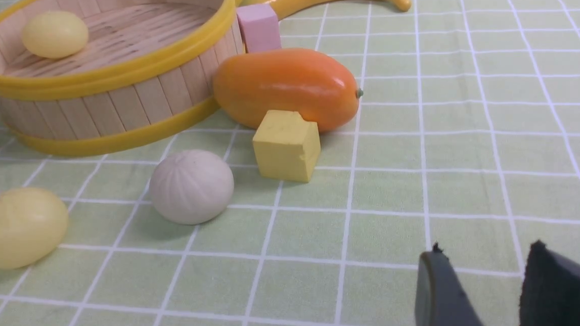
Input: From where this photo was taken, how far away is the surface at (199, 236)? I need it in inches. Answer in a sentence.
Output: From the viewpoint of this photo, the surface at (199, 236) is 11 in away.
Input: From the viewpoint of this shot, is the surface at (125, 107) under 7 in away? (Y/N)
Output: N.
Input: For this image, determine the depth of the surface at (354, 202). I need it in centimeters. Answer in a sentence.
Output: Looking through the camera, the surface at (354, 202) is about 29 cm away.
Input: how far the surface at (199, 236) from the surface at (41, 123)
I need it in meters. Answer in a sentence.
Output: The direct distance between the surface at (199, 236) and the surface at (41, 123) works out to 0.16 m.
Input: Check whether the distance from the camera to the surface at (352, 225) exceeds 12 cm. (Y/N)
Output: Y.
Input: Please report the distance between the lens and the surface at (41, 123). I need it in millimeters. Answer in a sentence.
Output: The range from the camera to the surface at (41, 123) is 345 mm.
